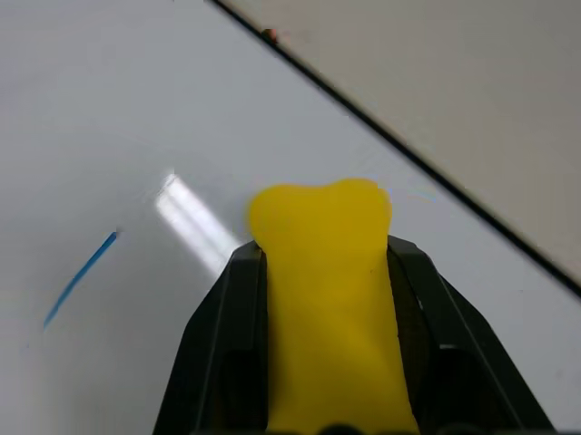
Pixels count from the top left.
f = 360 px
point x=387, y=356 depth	8 centimeters
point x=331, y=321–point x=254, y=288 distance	2 centimeters
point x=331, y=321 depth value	8 centimeters
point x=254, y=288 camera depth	7 centimeters
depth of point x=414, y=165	11 centimeters
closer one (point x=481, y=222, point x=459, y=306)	point x=459, y=306
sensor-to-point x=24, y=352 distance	10 centimeters
